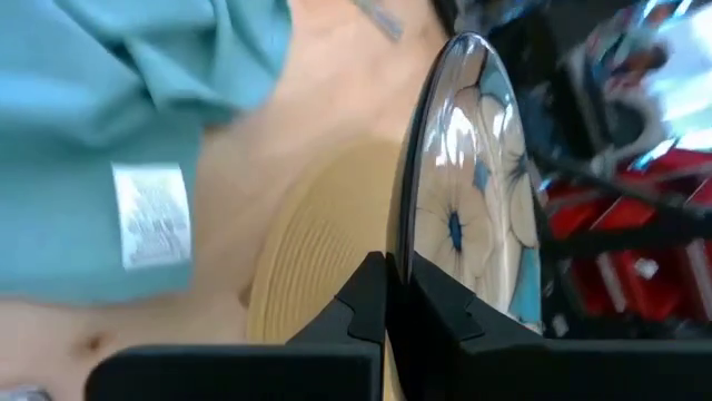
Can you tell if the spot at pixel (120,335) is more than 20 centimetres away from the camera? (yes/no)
No.

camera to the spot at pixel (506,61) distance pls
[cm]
About 55.0 centimetres.

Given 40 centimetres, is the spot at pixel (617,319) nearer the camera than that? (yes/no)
No.

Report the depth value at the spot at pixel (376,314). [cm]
About 6.6 centimetres.

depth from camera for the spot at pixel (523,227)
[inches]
About 7.7 inches.

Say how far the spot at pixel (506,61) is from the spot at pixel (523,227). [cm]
About 44.5 centimetres.

